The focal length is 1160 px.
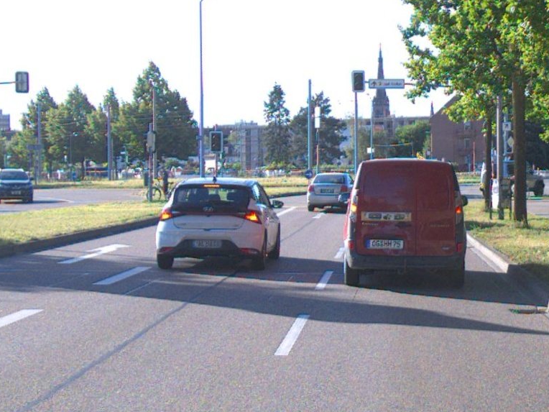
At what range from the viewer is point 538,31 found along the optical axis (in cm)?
1988

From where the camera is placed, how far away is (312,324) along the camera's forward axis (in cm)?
1251

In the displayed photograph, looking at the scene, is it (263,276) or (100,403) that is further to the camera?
(263,276)

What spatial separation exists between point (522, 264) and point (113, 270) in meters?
6.68

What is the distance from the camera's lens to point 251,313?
1350 cm

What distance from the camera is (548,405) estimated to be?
7892 mm

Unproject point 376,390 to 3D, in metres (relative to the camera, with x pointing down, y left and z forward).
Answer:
(1.30, -0.75, 8.59)

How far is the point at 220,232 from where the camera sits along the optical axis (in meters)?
18.2

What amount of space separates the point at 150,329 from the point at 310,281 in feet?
20.0

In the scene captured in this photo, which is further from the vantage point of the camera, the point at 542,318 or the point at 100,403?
the point at 542,318

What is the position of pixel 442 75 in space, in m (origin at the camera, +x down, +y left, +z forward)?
(-4.01, -5.40, 37.16)

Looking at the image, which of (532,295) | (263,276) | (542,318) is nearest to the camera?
(542,318)

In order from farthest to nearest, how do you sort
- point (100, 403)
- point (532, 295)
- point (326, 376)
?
point (532, 295) → point (326, 376) → point (100, 403)

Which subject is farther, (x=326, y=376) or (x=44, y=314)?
(x=44, y=314)

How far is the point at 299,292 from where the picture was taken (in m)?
15.8

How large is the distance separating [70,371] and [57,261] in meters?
11.8

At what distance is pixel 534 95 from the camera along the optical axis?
32.0 m

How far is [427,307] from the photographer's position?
46.4ft

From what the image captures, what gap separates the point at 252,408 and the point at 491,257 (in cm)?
1542

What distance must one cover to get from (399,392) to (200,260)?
9.99 m

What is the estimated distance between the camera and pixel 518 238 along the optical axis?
2593cm

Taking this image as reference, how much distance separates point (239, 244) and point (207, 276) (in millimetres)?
684

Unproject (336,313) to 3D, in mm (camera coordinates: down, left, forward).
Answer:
(1189, -724, 13591)
